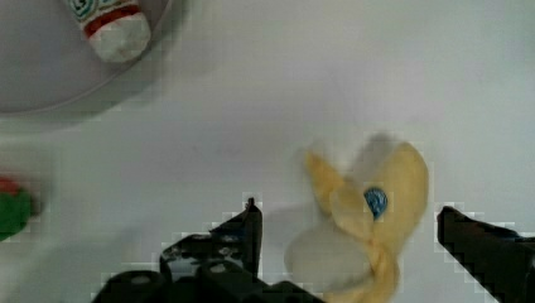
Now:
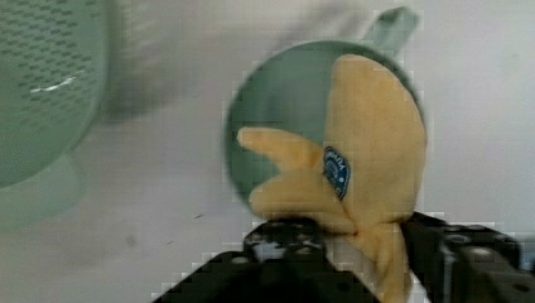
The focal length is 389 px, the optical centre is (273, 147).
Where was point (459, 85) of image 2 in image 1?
out of view
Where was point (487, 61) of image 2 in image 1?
out of view
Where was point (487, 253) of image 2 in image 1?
on the gripper
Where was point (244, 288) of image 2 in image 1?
on the gripper
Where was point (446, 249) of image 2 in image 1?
on the gripper
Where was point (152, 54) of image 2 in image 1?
out of view
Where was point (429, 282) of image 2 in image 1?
on the gripper
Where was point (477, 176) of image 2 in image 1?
out of view
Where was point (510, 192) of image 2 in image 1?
out of view
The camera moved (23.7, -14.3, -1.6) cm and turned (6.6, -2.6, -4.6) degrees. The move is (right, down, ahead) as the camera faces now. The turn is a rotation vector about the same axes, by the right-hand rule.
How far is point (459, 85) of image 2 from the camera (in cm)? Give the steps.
Same point in image 1: out of view, so can't triangulate
Estimated depth ≈ 32.5 cm
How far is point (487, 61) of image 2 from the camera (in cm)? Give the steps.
Same point in image 1: out of view, so can't triangulate
Estimated depth ≈ 32.8 cm
